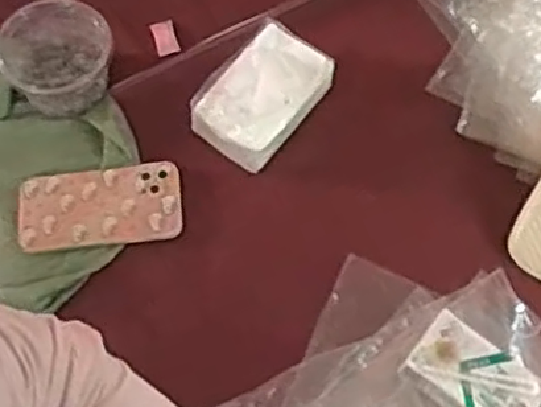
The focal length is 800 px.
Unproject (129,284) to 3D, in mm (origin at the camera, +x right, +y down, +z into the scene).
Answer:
(-135, 77, 771)

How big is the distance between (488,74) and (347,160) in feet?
0.547

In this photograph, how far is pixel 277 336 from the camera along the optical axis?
74.8 centimetres

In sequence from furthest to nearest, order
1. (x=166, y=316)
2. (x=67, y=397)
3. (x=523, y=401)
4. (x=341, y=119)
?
(x=341, y=119)
(x=166, y=316)
(x=523, y=401)
(x=67, y=397)

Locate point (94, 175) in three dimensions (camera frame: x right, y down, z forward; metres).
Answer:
(-0.177, -0.028, 0.801)

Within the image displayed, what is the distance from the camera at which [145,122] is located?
0.827 meters

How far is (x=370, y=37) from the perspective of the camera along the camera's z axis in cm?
86.1

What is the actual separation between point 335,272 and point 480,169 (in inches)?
7.18

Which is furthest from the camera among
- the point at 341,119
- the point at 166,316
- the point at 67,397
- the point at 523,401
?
the point at 341,119

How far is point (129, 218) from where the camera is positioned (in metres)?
0.784

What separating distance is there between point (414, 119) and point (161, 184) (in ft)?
0.882

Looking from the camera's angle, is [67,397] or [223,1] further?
[223,1]

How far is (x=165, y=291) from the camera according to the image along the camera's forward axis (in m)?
0.769

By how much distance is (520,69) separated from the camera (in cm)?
80.4

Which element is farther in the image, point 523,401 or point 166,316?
point 166,316

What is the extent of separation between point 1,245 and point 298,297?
292 millimetres

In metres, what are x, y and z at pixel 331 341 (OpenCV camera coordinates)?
(0.056, 0.126, 0.748)

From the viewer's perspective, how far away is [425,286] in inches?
30.20

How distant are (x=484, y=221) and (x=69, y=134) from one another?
425mm

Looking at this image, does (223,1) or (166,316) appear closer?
(166,316)

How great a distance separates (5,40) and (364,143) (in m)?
0.385

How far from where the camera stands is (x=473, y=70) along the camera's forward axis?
32.36 inches

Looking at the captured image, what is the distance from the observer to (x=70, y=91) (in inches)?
30.55
